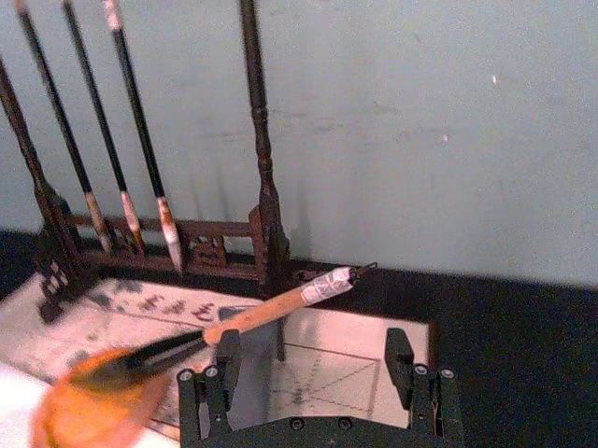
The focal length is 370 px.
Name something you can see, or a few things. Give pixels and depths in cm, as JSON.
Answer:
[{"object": "brush", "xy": [262, 314], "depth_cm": 23.8}, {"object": "round orange inkstone", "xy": [97, 406], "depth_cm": 27.8}]

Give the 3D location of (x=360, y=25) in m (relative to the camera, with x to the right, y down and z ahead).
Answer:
(0.058, -0.181, 0.332)

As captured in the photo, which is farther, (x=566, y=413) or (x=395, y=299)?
(x=395, y=299)

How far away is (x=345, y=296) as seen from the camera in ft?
1.30

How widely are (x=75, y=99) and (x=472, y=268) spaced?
1.738ft

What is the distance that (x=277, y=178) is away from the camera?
1.422 ft

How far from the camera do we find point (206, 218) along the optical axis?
495 mm

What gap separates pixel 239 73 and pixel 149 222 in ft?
0.59

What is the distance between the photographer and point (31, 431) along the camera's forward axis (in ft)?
0.86

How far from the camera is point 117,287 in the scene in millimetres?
443

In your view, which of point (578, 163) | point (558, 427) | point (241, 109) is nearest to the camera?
point (558, 427)

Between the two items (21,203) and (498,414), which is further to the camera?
(21,203)

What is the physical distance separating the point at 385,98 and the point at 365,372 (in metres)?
0.25

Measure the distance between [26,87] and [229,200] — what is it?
31.2 centimetres

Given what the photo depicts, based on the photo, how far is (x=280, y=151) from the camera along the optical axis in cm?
41.6

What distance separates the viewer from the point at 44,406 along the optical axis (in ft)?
0.92

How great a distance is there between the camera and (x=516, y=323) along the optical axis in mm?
340

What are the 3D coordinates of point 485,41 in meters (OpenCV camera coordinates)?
(0.160, -0.156, 0.310)
